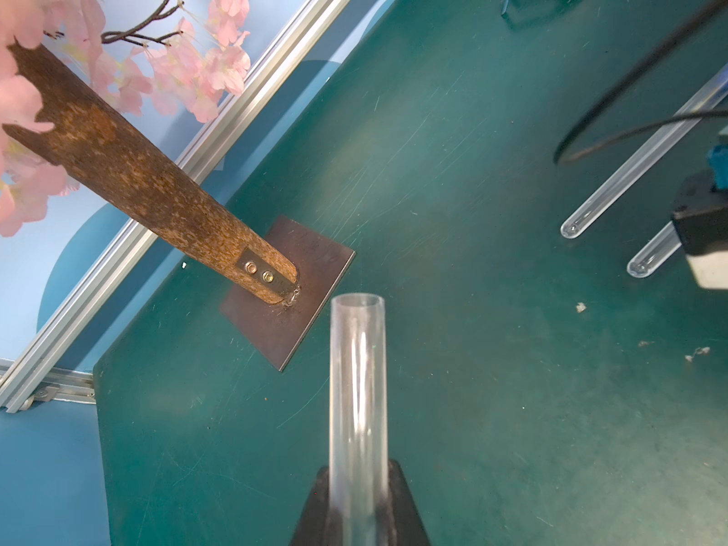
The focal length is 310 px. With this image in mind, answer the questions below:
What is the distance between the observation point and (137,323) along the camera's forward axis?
446mm

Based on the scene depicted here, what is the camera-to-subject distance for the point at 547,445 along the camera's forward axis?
0.624 feet

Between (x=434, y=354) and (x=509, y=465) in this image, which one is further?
(x=434, y=354)

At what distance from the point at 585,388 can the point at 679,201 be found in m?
0.109

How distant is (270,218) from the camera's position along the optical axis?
403 millimetres

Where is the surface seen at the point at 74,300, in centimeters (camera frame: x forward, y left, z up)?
(38.3, 37.5, -3.4)

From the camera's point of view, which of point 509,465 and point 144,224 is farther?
point 144,224

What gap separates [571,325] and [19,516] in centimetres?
55.2

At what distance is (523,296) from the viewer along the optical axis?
23.2cm

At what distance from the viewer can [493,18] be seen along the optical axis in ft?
1.202

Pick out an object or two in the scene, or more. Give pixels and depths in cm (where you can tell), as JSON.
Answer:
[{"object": "metal plate", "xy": [325, 270], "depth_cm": 32.2}, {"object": "clear test tube", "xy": [356, 391]}]

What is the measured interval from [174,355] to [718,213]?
0.480 metres

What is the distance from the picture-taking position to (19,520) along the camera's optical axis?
0.946 feet

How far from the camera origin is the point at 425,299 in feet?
0.868

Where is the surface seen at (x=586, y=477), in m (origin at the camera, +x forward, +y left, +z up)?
(0.177, -0.131, -0.113)

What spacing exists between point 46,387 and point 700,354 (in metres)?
0.683

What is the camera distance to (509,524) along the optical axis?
7.15 inches

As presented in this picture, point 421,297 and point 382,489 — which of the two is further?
point 421,297
